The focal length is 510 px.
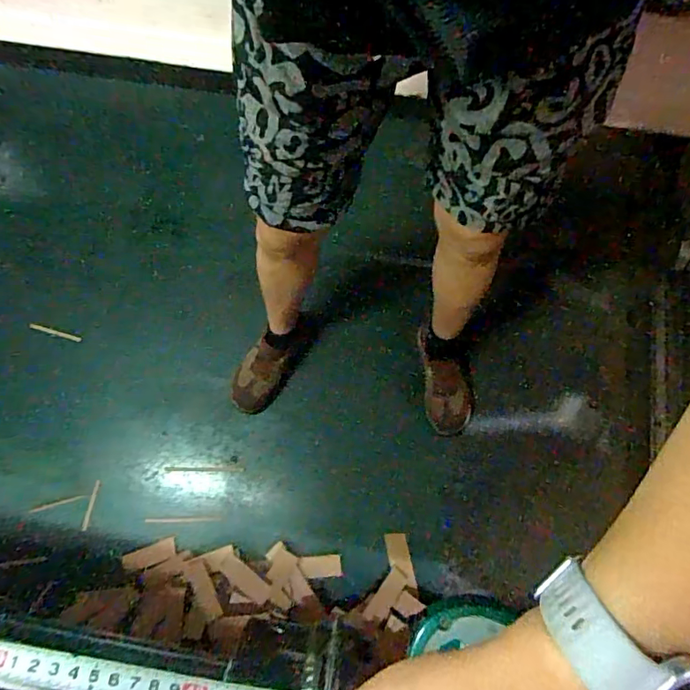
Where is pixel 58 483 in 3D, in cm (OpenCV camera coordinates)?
(-59.2, 28.6, 105.4)

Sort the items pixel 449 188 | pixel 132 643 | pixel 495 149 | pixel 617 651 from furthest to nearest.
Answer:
pixel 132 643 → pixel 449 188 → pixel 495 149 → pixel 617 651

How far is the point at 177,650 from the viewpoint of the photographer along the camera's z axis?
939 mm

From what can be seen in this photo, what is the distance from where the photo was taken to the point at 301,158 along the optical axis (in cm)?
58.4

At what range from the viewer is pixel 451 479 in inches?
42.40

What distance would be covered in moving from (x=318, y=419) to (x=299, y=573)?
316mm

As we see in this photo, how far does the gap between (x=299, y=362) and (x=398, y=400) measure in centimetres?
23.7

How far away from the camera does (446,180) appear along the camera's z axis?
647 millimetres

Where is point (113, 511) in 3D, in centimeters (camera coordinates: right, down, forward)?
(-48.7, 35.0, 107.2)

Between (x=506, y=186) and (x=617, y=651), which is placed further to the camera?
(x=506, y=186)

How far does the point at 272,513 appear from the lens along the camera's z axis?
3.487ft

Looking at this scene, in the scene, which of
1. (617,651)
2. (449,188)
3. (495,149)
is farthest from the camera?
(449,188)

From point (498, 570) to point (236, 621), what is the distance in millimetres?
511

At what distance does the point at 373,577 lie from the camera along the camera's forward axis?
3.371 ft

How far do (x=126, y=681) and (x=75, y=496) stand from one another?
37.19 inches

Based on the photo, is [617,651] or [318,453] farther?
[318,453]

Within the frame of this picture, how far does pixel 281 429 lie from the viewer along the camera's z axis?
1.109 m

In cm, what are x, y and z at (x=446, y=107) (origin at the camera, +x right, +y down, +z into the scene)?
(10.9, -25.4, 54.5)

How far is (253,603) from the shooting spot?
0.984 metres

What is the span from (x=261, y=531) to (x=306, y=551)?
0.332ft

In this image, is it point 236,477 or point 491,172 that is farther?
point 236,477

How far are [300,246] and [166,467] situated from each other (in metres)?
0.594

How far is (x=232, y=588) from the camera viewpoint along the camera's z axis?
0.998 meters
